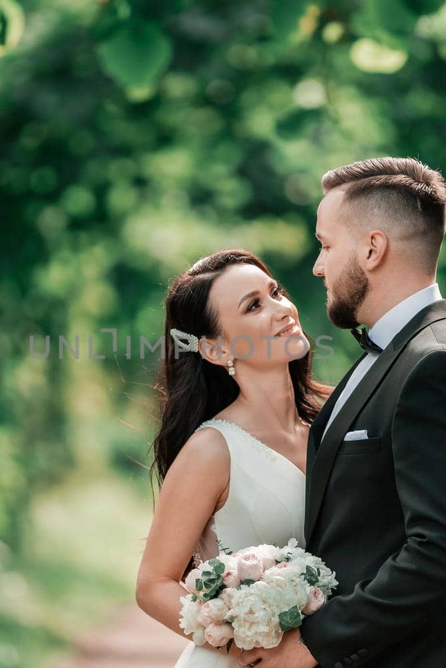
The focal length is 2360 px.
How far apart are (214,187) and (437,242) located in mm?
15039

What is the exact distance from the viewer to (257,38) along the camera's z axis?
13.7 m

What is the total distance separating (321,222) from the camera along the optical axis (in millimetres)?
6128

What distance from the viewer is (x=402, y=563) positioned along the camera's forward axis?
5.25 metres

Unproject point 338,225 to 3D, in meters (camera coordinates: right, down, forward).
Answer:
(0.29, -0.27, 5.96)

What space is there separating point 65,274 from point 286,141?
12044 millimetres

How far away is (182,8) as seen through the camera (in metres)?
7.95

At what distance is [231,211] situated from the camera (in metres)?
21.9

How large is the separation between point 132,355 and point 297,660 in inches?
1120

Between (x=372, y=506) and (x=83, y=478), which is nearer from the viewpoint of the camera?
(x=372, y=506)

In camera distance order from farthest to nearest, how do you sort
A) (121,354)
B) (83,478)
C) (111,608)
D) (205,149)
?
(83,478) > (121,354) > (111,608) > (205,149)

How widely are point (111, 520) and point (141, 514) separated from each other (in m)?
6.68

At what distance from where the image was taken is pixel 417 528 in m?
5.25

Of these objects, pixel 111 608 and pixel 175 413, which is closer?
pixel 175 413

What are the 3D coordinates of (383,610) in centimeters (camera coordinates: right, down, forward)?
(36, 62, 532)

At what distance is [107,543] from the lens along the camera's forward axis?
117ft

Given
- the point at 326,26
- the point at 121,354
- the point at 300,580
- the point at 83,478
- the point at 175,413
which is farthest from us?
the point at 83,478

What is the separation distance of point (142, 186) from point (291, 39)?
1109 centimetres

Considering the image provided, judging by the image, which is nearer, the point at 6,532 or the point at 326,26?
the point at 326,26

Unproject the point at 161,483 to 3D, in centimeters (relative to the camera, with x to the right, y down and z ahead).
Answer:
(-19, 46, 727)

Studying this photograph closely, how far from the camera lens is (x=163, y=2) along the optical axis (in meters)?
7.67

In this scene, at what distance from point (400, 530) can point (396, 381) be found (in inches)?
14.0

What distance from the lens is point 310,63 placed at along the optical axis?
644 inches
